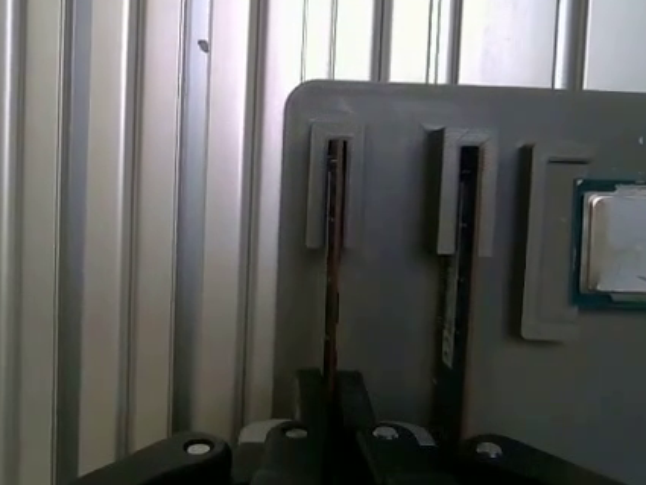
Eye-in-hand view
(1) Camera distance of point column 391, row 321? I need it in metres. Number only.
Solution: 0.191
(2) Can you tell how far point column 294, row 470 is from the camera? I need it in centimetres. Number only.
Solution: 10.3
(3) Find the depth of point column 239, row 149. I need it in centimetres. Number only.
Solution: 19.0
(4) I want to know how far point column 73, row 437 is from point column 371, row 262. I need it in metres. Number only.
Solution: 0.116
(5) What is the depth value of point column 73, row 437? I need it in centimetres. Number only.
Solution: 20.1
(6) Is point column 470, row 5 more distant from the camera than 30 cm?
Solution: No
